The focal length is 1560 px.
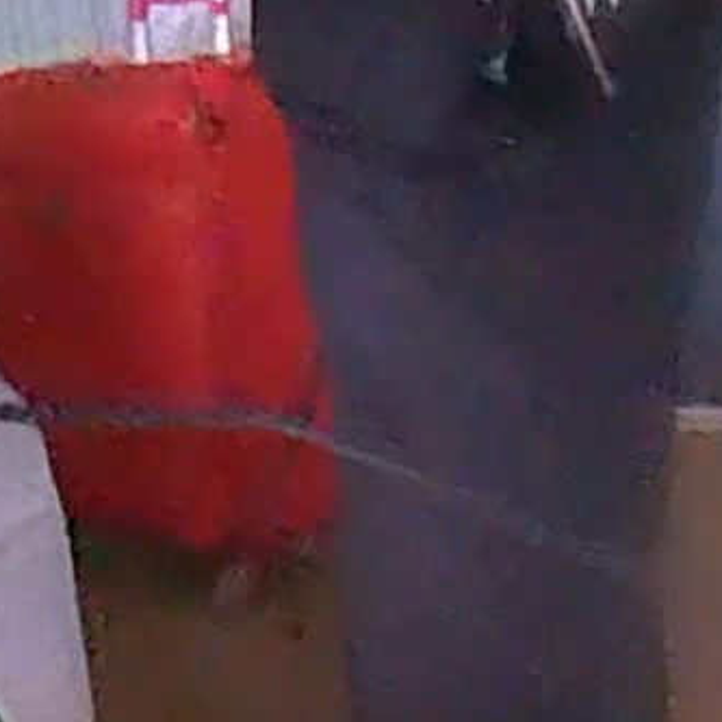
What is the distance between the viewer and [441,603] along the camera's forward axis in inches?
21.25

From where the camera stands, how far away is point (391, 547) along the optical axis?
0.547 meters

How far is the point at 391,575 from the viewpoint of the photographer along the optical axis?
54.6cm

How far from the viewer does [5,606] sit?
686mm

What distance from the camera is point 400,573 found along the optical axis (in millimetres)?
544

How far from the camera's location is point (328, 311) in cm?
56.3

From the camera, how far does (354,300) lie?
560mm
